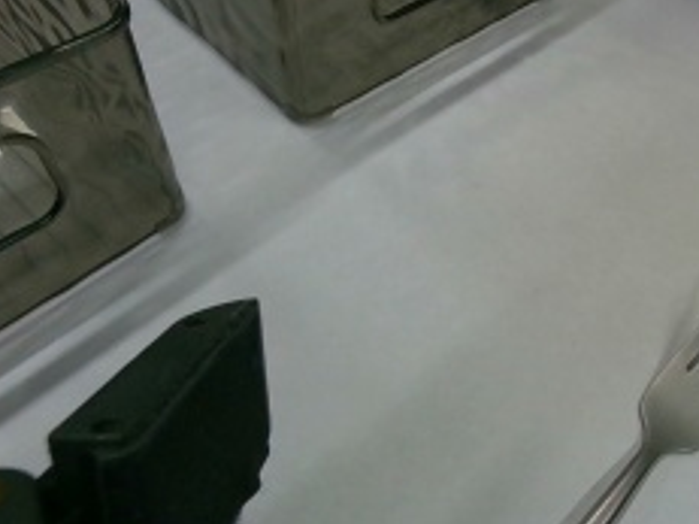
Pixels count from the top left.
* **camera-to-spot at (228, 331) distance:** 9.1 cm
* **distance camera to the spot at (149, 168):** 20.8 cm
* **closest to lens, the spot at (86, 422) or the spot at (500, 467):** the spot at (86, 422)
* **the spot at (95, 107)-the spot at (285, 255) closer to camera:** the spot at (95, 107)
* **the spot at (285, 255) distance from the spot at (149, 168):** 4.9 cm
